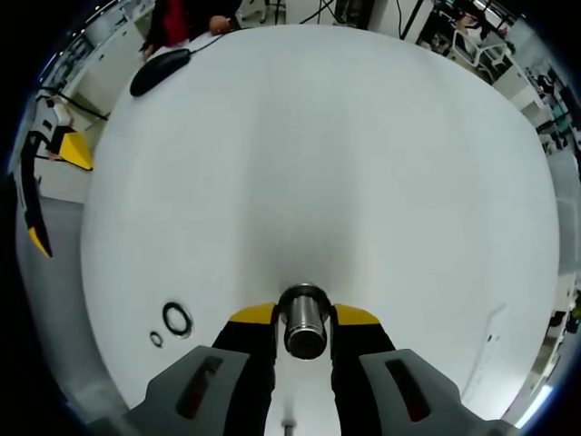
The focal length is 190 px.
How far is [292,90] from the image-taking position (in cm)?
15.8

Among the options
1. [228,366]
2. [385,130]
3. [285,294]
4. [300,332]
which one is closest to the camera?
[228,366]

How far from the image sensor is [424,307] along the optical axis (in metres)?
0.130

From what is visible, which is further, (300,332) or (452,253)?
(452,253)

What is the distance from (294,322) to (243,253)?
73 mm

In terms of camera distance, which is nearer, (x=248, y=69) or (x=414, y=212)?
(x=414, y=212)

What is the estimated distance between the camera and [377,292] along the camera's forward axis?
0.134m

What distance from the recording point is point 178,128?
15.6cm

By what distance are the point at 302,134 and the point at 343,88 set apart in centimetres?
7.6

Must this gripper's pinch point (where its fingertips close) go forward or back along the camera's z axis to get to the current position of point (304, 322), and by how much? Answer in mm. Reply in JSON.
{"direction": "back", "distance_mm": 48}

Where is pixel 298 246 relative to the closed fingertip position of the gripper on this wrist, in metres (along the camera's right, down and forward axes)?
(-0.003, -0.044, 0.014)

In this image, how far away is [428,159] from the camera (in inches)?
5.82

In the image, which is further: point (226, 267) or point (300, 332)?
point (226, 267)

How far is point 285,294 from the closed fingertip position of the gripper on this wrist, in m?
0.016

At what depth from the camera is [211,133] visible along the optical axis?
0.154 metres

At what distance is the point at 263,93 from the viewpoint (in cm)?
15.9

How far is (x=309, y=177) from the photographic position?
14.6 centimetres

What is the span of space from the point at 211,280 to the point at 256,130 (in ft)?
0.429

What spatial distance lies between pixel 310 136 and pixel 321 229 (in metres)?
0.078

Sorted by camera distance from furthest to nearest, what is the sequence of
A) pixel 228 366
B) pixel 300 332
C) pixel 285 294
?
pixel 285 294, pixel 300 332, pixel 228 366

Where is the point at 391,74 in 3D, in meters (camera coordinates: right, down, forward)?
(0.117, -0.183, 0.163)

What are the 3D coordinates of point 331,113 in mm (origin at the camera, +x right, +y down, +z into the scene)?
(32, -98, 154)

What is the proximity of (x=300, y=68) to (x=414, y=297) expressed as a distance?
0.830ft

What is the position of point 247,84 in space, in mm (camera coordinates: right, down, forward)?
(-52, -145, 161)

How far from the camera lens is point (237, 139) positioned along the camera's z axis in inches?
5.98

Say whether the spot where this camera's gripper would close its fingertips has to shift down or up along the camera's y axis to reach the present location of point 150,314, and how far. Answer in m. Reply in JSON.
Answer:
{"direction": "down", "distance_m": 0.029}

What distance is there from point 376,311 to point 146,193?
23.4cm
